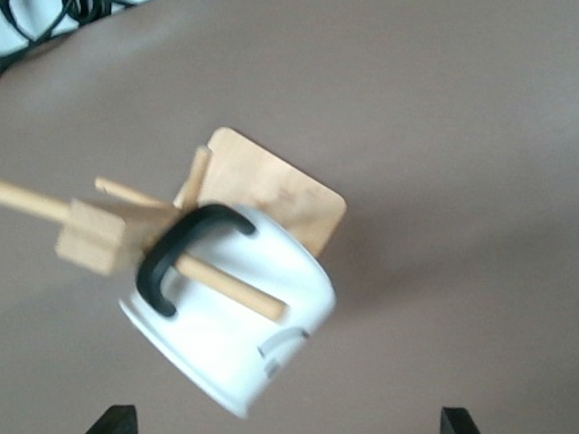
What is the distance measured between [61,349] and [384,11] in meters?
0.514

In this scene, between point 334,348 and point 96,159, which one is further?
point 96,159

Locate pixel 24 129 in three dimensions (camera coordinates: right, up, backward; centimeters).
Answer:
(-29.4, 9.8, -59.3)

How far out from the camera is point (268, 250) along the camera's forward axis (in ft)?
0.864

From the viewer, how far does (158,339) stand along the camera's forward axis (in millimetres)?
271

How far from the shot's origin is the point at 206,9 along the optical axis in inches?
22.42

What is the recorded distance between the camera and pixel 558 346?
517 mm

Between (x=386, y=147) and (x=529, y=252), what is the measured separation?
18.7cm

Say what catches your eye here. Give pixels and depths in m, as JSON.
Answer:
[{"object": "rack", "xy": [146, 229], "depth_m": 0.247}]

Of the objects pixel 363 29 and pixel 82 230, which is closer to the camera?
pixel 82 230

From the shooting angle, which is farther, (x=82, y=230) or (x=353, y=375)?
(x=353, y=375)

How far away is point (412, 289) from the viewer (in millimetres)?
537

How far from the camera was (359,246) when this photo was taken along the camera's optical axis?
1.788ft

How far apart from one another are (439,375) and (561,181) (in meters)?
0.241

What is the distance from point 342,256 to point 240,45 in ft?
0.825

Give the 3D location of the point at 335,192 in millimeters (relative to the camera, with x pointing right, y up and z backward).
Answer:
(50, 26, -547)

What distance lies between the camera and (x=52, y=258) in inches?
23.15

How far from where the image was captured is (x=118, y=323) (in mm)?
577
